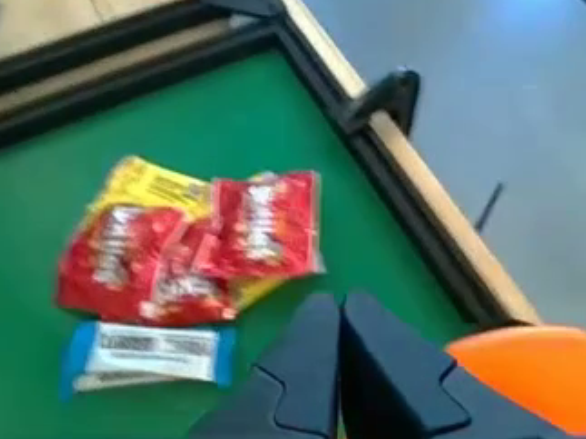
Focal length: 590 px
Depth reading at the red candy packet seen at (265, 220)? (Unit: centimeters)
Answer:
37.7 centimeters
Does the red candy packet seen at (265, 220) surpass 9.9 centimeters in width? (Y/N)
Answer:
N
